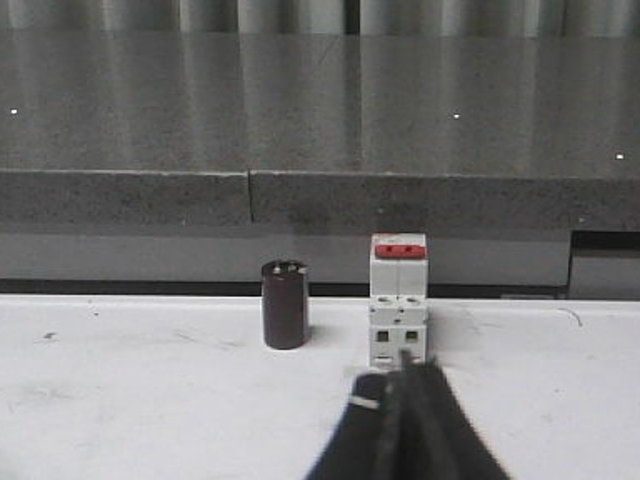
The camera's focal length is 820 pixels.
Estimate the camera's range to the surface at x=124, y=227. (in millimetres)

598 mm

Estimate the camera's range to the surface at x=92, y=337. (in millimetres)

559 mm

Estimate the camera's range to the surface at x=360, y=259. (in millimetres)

592 mm

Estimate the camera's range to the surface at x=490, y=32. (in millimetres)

1158 mm

